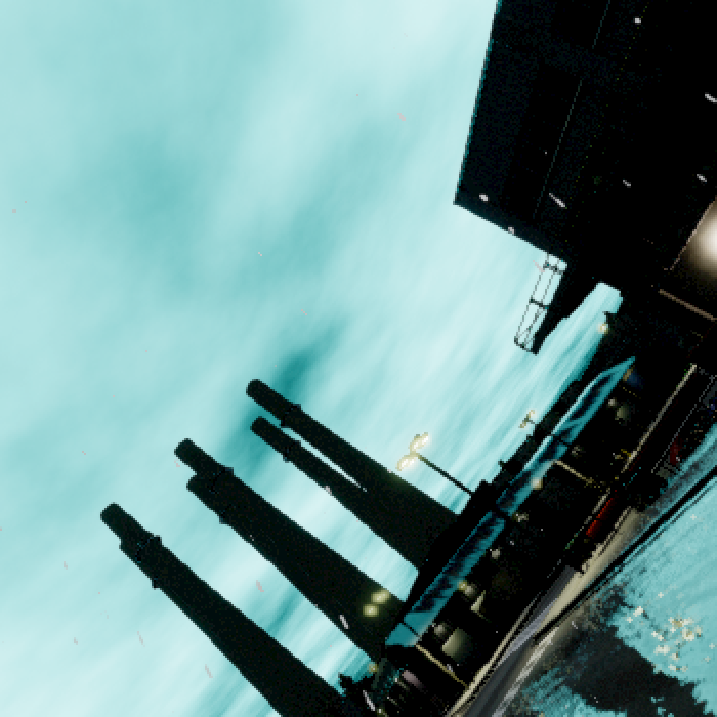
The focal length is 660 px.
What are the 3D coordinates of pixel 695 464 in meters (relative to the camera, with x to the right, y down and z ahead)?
(10.95, 3.58, 21.63)

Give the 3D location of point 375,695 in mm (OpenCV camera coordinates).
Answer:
(2179, 41282, 76394)

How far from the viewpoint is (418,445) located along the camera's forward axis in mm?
33896

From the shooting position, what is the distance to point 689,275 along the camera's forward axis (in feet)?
92.5

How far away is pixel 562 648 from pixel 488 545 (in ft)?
125

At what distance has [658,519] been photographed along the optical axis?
20.7 m

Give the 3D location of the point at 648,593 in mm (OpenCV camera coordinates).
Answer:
(7227, 5945, 16230)

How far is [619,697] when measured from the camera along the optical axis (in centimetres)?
1220

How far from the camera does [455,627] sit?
199 feet

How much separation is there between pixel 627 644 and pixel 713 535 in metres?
3.06

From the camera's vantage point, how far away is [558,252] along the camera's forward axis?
3150 centimetres

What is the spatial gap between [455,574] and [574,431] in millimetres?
25983

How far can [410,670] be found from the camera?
58159 millimetres

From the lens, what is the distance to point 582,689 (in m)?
15.5

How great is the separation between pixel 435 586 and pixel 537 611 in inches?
731

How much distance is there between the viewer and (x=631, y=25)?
24211mm
